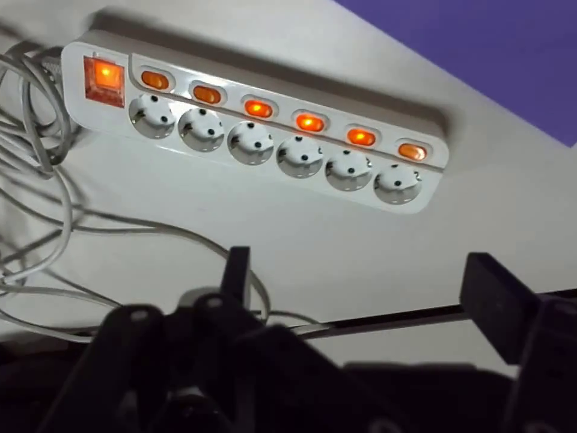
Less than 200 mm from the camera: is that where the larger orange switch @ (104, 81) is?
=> No
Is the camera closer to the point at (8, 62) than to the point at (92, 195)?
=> Yes
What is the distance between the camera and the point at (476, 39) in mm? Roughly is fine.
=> About 333 mm
